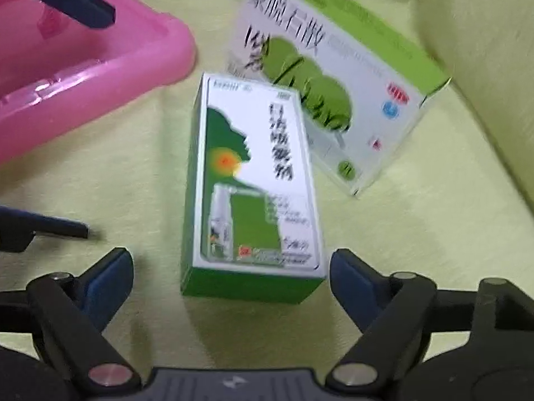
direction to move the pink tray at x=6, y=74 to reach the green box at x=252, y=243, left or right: right
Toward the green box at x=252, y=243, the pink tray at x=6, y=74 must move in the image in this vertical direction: down.
